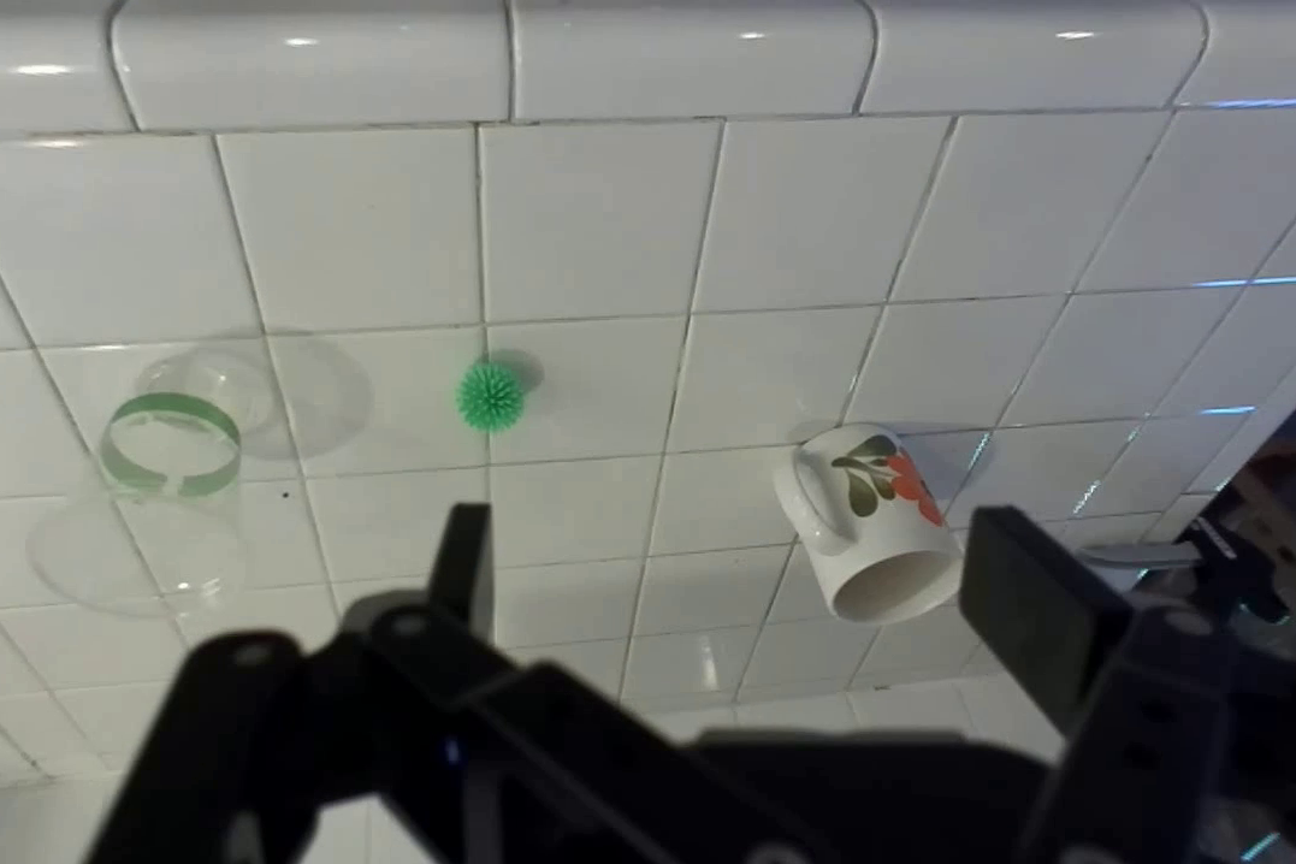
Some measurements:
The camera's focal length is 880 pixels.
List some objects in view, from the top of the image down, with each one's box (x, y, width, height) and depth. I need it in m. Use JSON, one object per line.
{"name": "green spiky ball", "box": [457, 362, 66, 70], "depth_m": 0.481}
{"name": "clear plastic cup", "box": [26, 391, 221, 226], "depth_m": 0.545}
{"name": "white floral mug", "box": [774, 425, 187, 198], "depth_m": 0.504}

